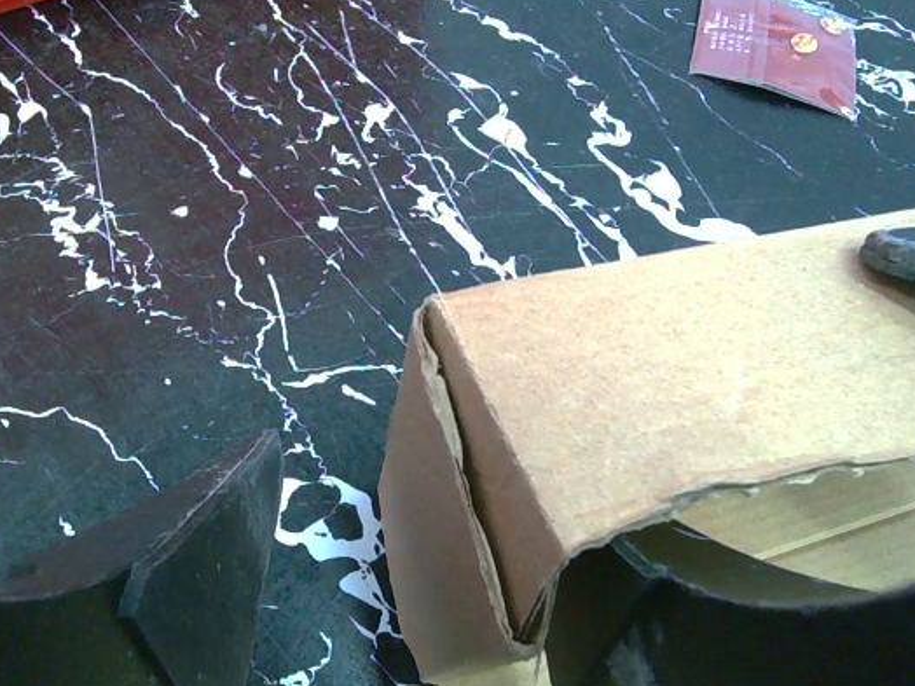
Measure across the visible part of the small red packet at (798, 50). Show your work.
True span: about 6.8 cm
Endpoints: (699, 21), (854, 67)
Apparent span = sqrt((854 - 699)^2 + (67 - 21)^2) = 162 px
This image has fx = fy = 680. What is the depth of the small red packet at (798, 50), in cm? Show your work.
Depth = focal length * true span / apparent span = 680 * 6.8 / 162 = 28.5 cm
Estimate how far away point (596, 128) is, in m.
0.26
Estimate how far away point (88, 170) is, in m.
0.23
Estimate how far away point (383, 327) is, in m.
0.21
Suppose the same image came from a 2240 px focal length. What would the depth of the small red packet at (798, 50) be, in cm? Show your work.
Depth = focal length * true span / apparent span = 2240 * 6.8 / 162 = 94.0 cm
